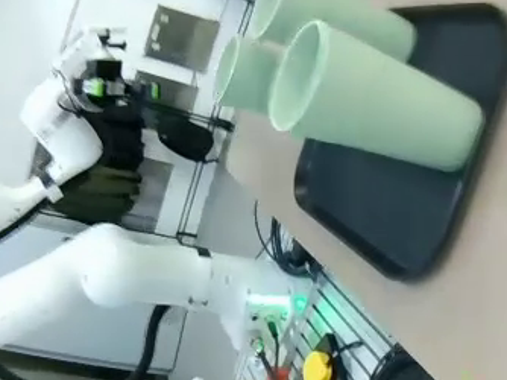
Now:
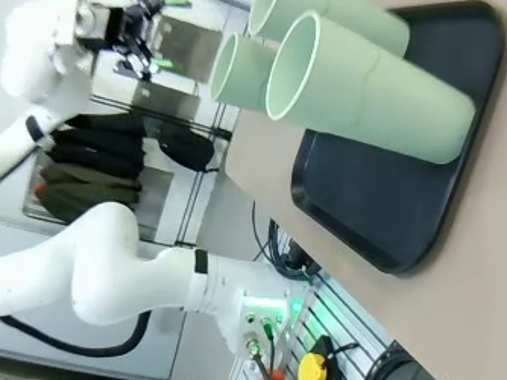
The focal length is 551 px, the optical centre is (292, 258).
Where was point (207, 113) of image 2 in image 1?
[205, 103]
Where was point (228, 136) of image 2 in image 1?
[228, 126]
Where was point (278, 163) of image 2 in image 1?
[281, 162]
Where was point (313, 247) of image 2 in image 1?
[317, 249]
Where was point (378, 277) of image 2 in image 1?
[384, 283]
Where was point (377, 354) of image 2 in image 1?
[382, 353]
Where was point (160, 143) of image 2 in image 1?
[159, 134]
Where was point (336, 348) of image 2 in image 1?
[340, 346]
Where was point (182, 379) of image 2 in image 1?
[187, 370]
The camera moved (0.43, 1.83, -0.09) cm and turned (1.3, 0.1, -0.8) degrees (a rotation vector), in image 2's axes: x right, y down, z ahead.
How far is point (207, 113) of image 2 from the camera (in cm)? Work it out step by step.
Same point in image 1: (205, 103)
Lens distortion: small
With the camera's turn undone = (205, 103) rotated by (-1.3, -0.1, 0.8) degrees = (207, 115)
Shift in y = 115 − 113 = 2 px, too small to triangulate
Depth by eye ≈ 432.8 cm
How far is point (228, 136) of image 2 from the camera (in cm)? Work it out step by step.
Same point in image 1: (228, 126)
Lens distortion: small
With the camera's turn undone = (228, 126) rotated by (-1.3, -0.1, 0.8) degrees = (229, 138)
Shift in y = 138 − 136 = 2 px, too small to triangulate
Depth by eye ≈ 442.5 cm
